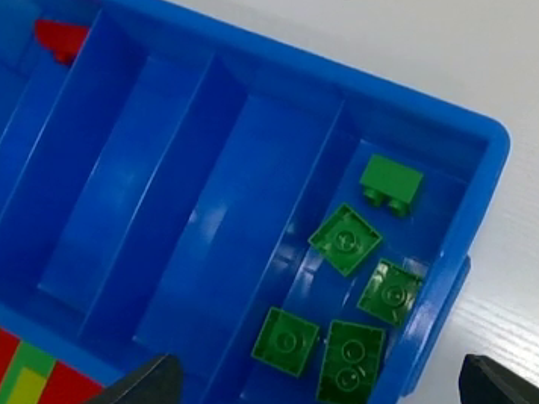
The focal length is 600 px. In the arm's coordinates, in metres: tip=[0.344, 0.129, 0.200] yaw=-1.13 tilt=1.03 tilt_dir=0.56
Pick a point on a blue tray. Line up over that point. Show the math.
Blue tray: pixel (118, 205)
Spot straight below the gripper: (381, 373)
Offset right in the image ≈ -0.183 m
Offset up in the image ≈ 0.115 m
Image right, in the arm's axes = (cos(yaw), sin(yaw)) = (cos(-1.13), sin(-1.13)) = (0.427, -0.904)
Image up, in the arm's axes = (-sin(yaw), cos(yaw)) = (0.904, 0.427)
Move = offset right × image right + offset up × image up = -0.183 × (0.427, -0.904) + 0.115 × (0.904, 0.427) = (0.026, 0.215) m
New position = tip + move = (0.344, 0.129) + (0.026, 0.215) = (0.370, 0.344) m
Distance to move = √(0.026² + 0.215²) = 0.217 m
Lined up already (within 0.02 m)? 0.217 ≥ 0.02, so no
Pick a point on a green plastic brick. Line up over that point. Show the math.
Green plastic brick: pixel (286, 338)
Spot straight below the gripper: (381, 373)
Offset right in the image ≈ -0.062 m
Offset up in the image ≈ 0.021 m
Image right, in the arm's axes = (cos(yaw), sin(yaw)) = (cos(-1.13), sin(-1.13)) = (0.427, -0.904)
Image up, in the arm's axes = (-sin(yaw), cos(yaw)) = (0.904, 0.427)
Move = offset right × image right + offset up × image up = -0.062 × (0.427, -0.904) + 0.021 × (0.904, 0.427) = (-0.007, 0.065) m
New position = tip + move = (0.344, 0.129) + (-0.007, 0.065) = (0.337, 0.194) m
Distance to move = √((-0.007)² + 0.065²) = 0.065 m
Lined up already (within 0.02 m)? 0.065 ≥ 0.02, so no
